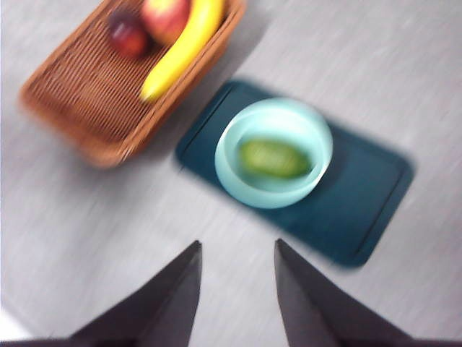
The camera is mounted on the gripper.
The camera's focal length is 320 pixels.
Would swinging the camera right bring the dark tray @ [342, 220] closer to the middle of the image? yes
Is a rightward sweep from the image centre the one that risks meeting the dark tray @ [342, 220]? yes
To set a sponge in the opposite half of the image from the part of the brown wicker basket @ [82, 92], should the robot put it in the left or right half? right
